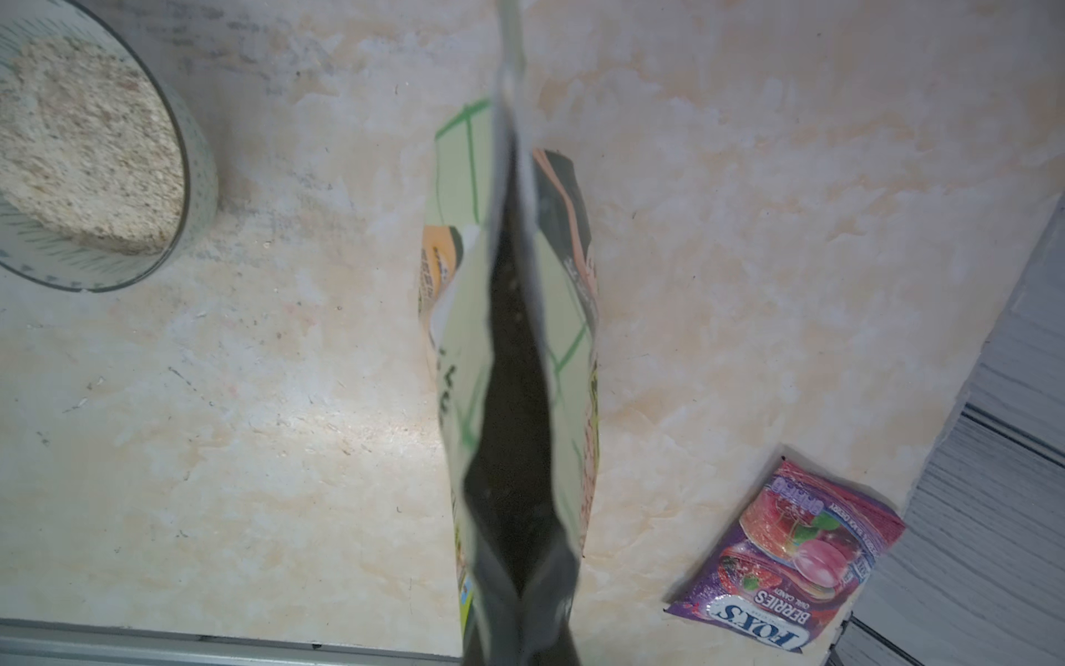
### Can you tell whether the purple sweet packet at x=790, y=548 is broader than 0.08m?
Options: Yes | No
Yes

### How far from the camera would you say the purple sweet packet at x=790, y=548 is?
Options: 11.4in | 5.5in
11.4in

